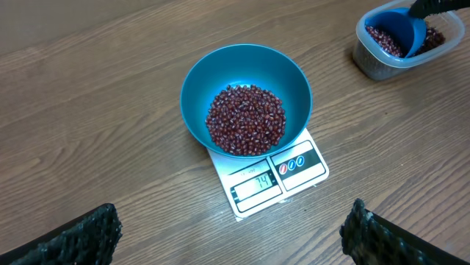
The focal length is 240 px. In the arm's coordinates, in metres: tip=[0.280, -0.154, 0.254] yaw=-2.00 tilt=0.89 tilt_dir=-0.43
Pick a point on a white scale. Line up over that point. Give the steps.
White scale: pixel (261, 180)
Spot straight below the gripper: (235, 236)
Offset right in the picture ≈ 0.038 m
Offset up in the picture ≈ 0.073 m
Picture right, in the arm's axes = (cos(yaw), sin(yaw)) = (cos(-2.00), sin(-2.00)) = (-0.416, -0.909)
Picture up, in the arm's axes = (-sin(yaw), cos(yaw)) = (0.909, -0.416)
Move = offset right * picture right + offset up * picture up = 0.038 * (-0.416, -0.909) + 0.073 * (0.909, -0.416) = (0.051, -0.065) m
Goal = tip + move = (0.280, -0.154) + (0.051, -0.065) = (0.331, -0.219) m
Distance to move = sqrt(0.051^2 + (-0.065)^2) = 0.083 m
Already lined up (within 0.02 m)? 0.083 >= 0.02, so no
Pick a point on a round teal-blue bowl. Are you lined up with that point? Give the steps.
Round teal-blue bowl: pixel (242, 65)
Spot straight below the gripper: (235, 236)
Offset right in the picture ≈ 0.010 m
Offset up in the picture ≈ 0.235 m
Picture right, in the arm's axes = (cos(yaw), sin(yaw)) = (cos(-2.00), sin(-2.00)) = (-0.416, -0.909)
Picture up, in the arm's axes = (-sin(yaw), cos(yaw)) = (0.909, -0.416)
Move = offset right * picture right + offset up * picture up = 0.010 * (-0.416, -0.909) + 0.235 * (0.909, -0.416) = (0.209, -0.107) m
Goal = tip + move = (0.280, -0.154) + (0.209, -0.107) = (0.489, -0.261) m
Distance to move = sqrt(0.209^2 + (-0.107)^2) = 0.235 m
Lined up (within 0.02 m)? 0.235 >= 0.02, so no
